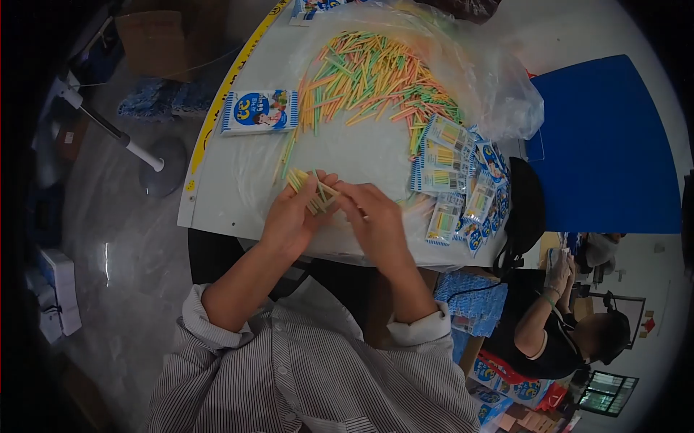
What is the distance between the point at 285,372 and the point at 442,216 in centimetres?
35.2

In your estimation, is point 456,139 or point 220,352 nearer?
point 220,352

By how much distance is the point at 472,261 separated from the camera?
0.442 meters

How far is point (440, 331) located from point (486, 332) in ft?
1.735

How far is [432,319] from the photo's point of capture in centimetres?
28.2

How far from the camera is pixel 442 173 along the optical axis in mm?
372

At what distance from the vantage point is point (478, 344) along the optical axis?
65.6 cm

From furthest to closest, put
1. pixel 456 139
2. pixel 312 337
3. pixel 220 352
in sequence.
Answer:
pixel 456 139 → pixel 312 337 → pixel 220 352

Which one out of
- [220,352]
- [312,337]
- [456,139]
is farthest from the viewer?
[456,139]

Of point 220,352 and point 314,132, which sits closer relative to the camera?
point 220,352

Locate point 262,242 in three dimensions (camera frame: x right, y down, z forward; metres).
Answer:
(-0.109, 0.018, 0.224)

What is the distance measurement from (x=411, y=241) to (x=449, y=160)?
162 millimetres

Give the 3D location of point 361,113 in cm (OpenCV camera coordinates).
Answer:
(-0.2, -18.8, 33.7)

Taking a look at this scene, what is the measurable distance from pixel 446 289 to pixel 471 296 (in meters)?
0.120

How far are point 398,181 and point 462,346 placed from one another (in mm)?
709

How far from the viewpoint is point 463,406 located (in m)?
0.176

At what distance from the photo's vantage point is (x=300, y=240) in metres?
0.251

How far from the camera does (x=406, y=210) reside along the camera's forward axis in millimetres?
367

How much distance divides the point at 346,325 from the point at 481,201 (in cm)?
37.9

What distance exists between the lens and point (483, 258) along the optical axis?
0.463m

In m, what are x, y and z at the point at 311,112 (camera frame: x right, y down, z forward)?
(-0.078, -0.174, 0.302)

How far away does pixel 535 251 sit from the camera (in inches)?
24.52
